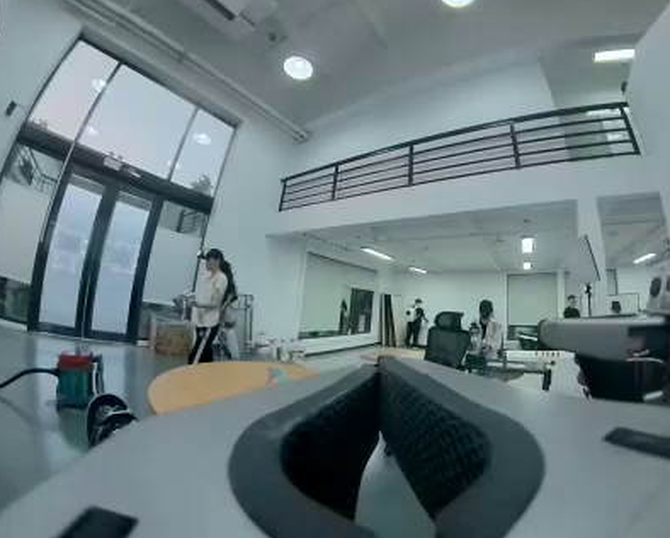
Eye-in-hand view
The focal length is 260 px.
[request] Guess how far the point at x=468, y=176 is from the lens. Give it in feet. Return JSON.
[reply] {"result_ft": 9}
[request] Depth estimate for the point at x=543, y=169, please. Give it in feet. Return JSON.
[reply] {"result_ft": 7}
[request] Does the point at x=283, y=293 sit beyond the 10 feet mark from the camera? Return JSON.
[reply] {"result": true}
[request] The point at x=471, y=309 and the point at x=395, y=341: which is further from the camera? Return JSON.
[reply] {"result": "point at x=395, y=341"}
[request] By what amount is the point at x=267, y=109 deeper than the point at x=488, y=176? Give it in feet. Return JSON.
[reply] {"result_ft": 6}
